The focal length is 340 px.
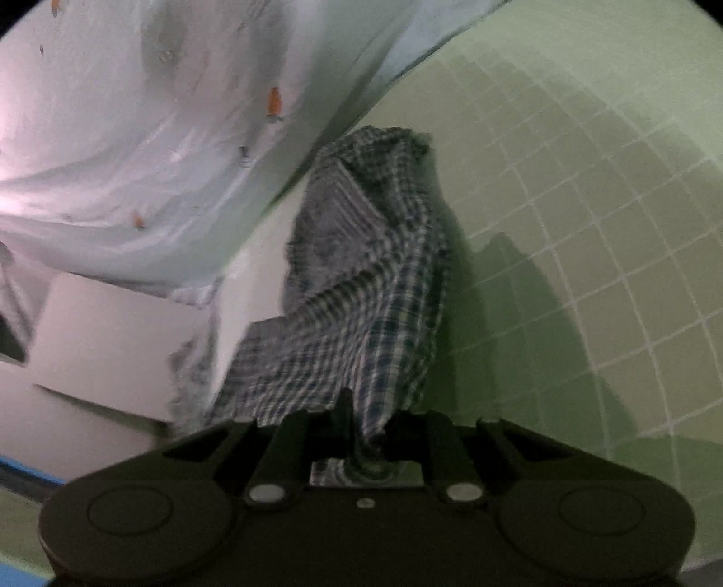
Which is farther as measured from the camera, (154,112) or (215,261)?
(215,261)

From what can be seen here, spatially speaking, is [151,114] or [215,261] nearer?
[151,114]

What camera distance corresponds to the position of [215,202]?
64.7 cm

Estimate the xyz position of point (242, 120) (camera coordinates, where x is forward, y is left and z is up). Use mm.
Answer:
(498, 229, 347)

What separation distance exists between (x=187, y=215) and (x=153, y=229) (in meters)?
0.112

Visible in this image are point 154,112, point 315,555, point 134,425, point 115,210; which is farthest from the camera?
point 134,425

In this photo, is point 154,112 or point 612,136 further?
point 154,112

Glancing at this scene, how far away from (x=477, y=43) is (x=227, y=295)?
75.1 centimetres

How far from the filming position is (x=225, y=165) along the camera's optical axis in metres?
0.571

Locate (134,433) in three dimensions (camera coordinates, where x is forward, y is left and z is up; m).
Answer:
(0.783, 0.707, -0.353)

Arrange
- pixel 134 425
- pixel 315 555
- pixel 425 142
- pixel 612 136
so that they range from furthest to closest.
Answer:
pixel 134 425
pixel 425 142
pixel 612 136
pixel 315 555

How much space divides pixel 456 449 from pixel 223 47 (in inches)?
23.88

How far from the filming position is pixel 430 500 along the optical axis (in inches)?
2.16

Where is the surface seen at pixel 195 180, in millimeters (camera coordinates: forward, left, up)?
(592, 364, 279)

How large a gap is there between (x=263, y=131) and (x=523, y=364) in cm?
56.6

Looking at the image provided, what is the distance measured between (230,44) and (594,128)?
521 mm

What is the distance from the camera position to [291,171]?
0.616 meters

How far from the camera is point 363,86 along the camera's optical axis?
1.607ft

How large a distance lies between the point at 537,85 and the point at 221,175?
1.907ft

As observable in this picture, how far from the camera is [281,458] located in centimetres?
6.9

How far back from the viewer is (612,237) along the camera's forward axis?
0.175 meters

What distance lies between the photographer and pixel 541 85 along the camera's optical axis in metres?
0.250

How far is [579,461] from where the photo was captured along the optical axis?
0.061 metres
